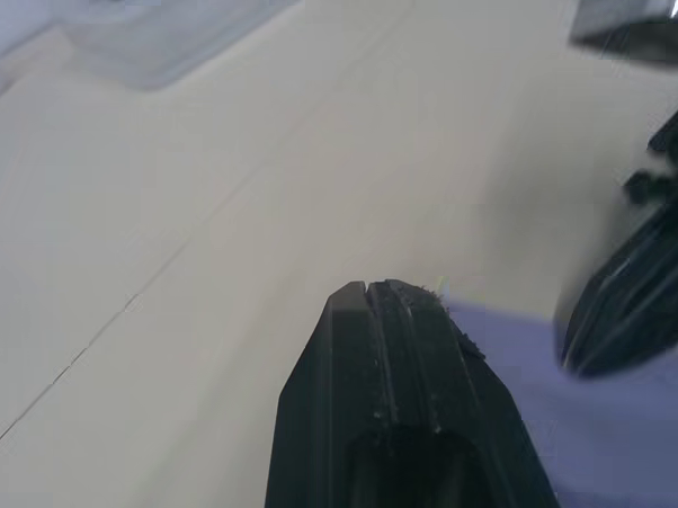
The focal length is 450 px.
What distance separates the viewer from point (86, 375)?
0.728 feet

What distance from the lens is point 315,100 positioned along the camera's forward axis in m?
0.335

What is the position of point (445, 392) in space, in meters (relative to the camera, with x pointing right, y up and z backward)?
(0.014, -0.018, -0.059)

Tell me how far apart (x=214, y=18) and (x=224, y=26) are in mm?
12

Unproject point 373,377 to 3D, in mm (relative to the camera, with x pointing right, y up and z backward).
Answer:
(5, -17, -60)

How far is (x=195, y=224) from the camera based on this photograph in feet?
0.890

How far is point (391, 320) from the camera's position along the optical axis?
0.229 ft

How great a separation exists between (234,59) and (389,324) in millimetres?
394

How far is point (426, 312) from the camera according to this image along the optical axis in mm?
73

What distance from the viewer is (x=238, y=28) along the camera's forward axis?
0.418 m

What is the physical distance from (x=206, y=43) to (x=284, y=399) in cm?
41.8

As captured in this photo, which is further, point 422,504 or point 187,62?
point 187,62

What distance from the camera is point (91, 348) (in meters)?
0.232

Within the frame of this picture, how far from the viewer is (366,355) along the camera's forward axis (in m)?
0.063

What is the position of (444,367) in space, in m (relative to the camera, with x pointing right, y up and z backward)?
(0.015, -0.016, -0.062)

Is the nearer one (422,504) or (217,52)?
(422,504)

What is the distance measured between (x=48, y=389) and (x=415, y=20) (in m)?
0.389

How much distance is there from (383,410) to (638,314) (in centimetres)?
10.1

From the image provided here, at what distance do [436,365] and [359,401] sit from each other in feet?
0.041

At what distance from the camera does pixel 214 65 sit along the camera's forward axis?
0.399 m
